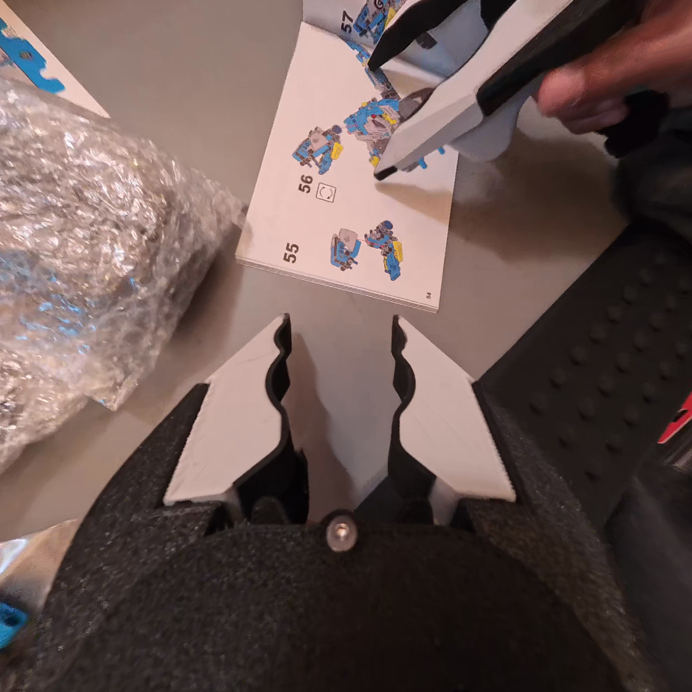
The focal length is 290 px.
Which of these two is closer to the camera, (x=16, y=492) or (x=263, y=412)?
(x=263, y=412)

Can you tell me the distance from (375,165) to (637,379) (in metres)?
0.216

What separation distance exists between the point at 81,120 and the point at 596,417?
0.970ft

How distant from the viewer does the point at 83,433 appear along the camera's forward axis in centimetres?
13.8

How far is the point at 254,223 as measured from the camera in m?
0.173

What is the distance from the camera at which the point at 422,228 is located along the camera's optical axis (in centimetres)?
19.5

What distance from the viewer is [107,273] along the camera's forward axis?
113 millimetres

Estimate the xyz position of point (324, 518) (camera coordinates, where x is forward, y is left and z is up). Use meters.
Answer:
(0.148, 0.011, -0.088)

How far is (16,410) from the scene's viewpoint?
11.7 cm

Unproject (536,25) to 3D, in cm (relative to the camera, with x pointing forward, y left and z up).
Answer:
(11.7, -7.7, 13.0)

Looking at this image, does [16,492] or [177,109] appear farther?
[177,109]

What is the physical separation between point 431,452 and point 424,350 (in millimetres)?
45

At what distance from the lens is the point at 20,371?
0.120 metres

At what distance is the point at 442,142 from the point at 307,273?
101 mm

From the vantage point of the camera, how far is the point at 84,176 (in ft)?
0.382

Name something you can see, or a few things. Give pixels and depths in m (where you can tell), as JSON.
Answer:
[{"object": "crinkled clear plastic bag", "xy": [82, 232]}, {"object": "dark studded mat", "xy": [599, 355], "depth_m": 0.180}, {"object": "grey table", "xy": [180, 75], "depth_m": 0.181}, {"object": "open instruction booklet", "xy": [348, 209], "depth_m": 0.186}]

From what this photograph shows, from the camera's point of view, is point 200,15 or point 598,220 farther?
point 598,220

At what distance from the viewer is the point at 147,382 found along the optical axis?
5.79 inches
